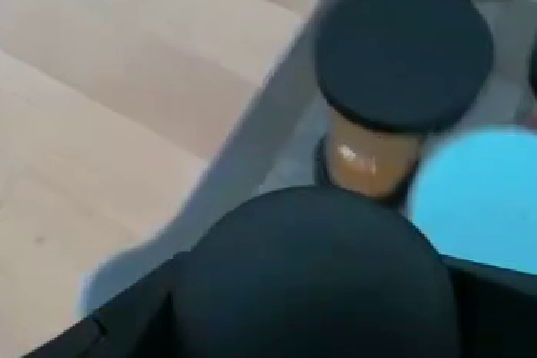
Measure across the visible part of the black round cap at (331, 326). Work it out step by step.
Actual size ≈ 4.4 cm
Edge pixels: (175, 326), (456, 326)
Size in the image = 456 − 175 = 281 px
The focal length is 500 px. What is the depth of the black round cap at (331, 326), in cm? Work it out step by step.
Depth = focal length × actual size ÷ size in the image = 500 × 4.4 ÷ 281 = 7.8 cm
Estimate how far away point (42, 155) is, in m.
0.252
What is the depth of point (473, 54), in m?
0.127
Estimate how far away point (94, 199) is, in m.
0.240
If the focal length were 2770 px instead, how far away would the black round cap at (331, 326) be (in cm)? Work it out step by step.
Depth = focal length × actual size ÷ size in the image = 2770 × 4.4 ÷ 281 = 43.4 cm
